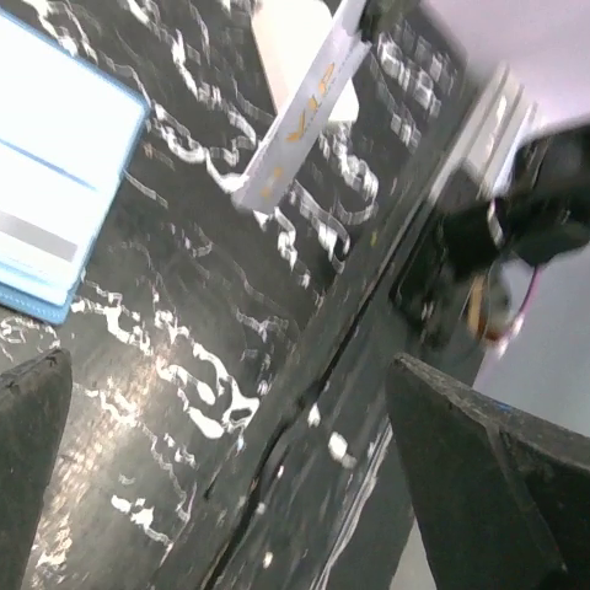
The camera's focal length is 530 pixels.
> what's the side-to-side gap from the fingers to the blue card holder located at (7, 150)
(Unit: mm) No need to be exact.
Left 122 mm
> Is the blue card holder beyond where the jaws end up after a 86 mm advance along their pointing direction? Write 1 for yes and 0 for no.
1
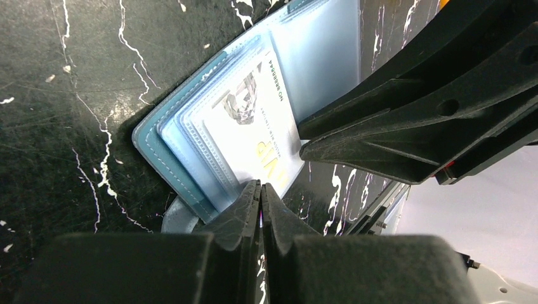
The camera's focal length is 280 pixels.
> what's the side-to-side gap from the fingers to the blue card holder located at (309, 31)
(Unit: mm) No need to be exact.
Right 27 mm
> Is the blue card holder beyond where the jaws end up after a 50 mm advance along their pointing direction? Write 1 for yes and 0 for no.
1
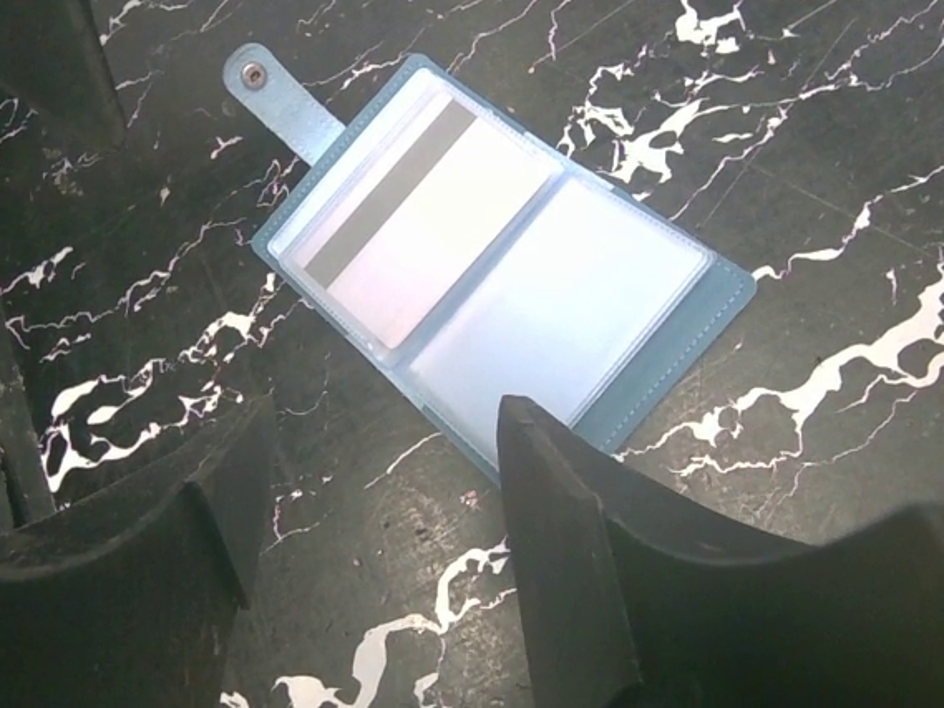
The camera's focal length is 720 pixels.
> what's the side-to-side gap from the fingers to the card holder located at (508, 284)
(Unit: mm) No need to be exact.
Right 43 mm
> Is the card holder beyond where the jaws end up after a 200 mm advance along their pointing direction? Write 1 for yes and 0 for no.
0
